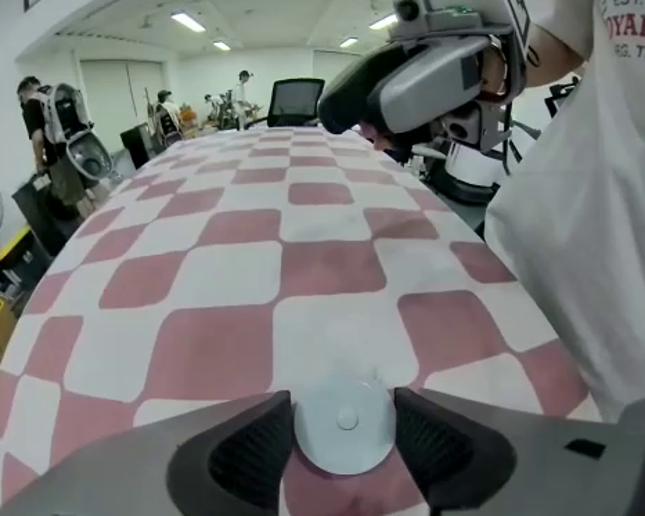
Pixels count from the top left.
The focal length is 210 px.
distance from the spot at pixel (490, 318) to the spot at pixel (255, 347) in centimetres? Number only.
Answer: 18.4
distance from the spot at pixel (219, 159) to the spot at pixel (370, 161) in centimetres? Number only.
Answer: 30.7
distance from the spot at pixel (474, 235) to the spot at pixel (389, 223) in centimetres? Number only.
Answer: 11.8
Which is the more distant of the spot at pixel (474, 235) and the spot at pixel (219, 159)?
Answer: spot at pixel (219, 159)
Find the distance between the spot at pixel (490, 318) and the camera. Measure in centimetres. Number only.
Answer: 13.8
The spot at pixel (255, 347): more than 20 centimeters from the lens or not? (Y/N)
Answer: N.
Guess how far the spot at pixel (421, 345) is from the lens. Measure in centimetres. Number only.
Answer: 12.2
The spot at pixel (389, 223) and the spot at pixel (370, 161): which one is nearer to the camera?
Answer: spot at pixel (389, 223)
